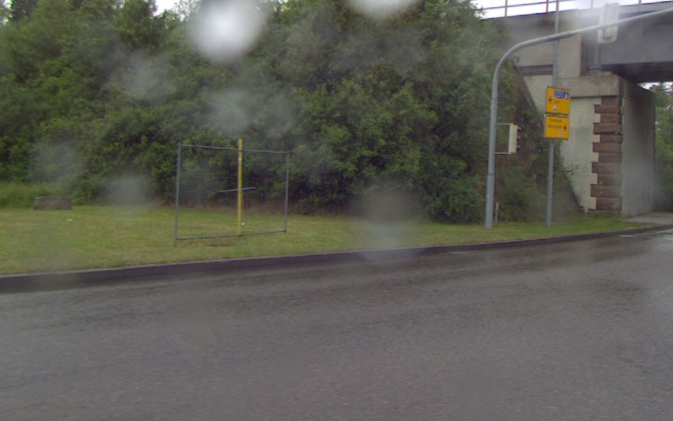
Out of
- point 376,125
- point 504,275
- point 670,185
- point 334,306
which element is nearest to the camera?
point 334,306

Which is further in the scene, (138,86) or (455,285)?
(138,86)

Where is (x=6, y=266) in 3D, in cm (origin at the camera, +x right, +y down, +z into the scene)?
(-456, 75, 892)

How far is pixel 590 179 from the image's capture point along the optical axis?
29.7m

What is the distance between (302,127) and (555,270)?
1128 centimetres

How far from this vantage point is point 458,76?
23.2 m

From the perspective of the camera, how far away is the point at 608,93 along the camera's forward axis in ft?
96.0

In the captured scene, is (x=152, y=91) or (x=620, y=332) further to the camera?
(x=152, y=91)

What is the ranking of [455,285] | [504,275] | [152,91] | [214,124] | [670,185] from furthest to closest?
[670,185] > [152,91] > [214,124] > [504,275] > [455,285]

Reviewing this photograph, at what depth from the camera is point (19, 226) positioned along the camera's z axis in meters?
14.9

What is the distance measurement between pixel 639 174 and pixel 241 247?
27758 mm

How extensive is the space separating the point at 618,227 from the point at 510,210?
12.4 ft

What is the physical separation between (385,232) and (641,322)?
368 inches

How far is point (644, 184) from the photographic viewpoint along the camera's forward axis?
3517 cm

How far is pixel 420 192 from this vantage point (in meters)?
21.8

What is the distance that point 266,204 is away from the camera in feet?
72.1

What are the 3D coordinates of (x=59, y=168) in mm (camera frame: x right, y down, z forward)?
(-11019, -1624, 25663)

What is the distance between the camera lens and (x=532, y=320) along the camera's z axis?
7.65m

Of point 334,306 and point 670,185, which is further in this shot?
point 670,185

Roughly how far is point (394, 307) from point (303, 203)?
43.7 ft

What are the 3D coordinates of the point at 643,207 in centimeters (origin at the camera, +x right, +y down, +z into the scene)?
(1598, -16, 3484)

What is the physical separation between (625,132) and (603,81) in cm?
326

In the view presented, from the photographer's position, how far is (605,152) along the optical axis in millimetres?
29351
